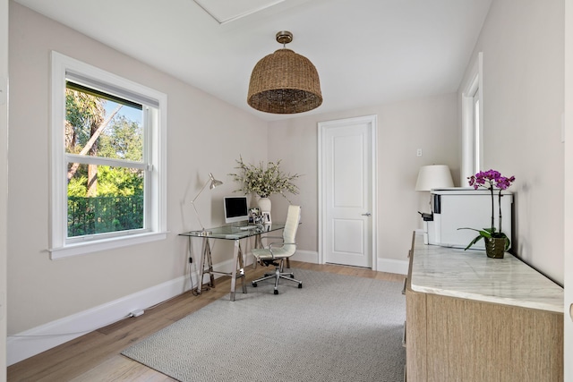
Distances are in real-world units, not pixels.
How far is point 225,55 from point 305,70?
1.01 m

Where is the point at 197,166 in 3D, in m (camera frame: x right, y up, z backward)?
(-1.09, 0.30, -3.38)

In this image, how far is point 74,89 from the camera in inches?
89.8

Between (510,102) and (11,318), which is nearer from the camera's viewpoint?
(510,102)

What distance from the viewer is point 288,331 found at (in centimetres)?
229

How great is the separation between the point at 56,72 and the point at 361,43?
241cm

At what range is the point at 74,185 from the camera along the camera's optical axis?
228cm

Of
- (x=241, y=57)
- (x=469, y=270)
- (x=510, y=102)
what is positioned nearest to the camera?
(x=469, y=270)

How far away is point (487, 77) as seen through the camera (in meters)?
1.99

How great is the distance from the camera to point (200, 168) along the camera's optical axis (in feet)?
11.2

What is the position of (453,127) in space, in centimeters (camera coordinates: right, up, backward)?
(213, 81, -354)

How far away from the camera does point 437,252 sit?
1538 mm

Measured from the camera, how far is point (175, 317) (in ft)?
8.38

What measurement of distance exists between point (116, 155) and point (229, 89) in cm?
151

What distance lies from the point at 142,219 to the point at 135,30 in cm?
174

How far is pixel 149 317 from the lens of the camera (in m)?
2.55

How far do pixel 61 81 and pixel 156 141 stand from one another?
935mm

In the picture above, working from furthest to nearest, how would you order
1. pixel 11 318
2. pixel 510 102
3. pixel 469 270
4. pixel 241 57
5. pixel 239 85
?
pixel 239 85, pixel 241 57, pixel 11 318, pixel 510 102, pixel 469 270

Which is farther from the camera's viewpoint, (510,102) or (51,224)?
(51,224)

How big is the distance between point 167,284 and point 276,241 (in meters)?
1.88

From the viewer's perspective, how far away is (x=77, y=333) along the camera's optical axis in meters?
2.19

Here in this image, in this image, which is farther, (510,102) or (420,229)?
(420,229)

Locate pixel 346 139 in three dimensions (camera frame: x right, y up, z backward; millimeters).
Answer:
(914, 798, -4258)
